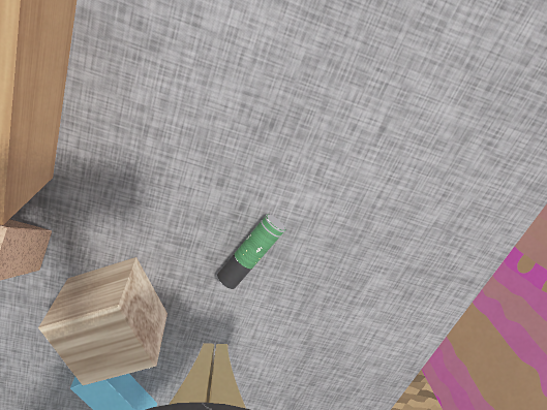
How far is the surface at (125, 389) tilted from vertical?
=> 1 deg
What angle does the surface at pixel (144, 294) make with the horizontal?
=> 90 deg
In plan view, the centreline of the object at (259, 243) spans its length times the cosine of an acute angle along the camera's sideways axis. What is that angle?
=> 52 deg
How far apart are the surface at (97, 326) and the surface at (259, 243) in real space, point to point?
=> 9.8 cm
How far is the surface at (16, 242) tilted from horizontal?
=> 90 deg
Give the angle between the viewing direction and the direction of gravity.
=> 26 deg
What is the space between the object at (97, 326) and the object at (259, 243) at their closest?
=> 4.4 cm
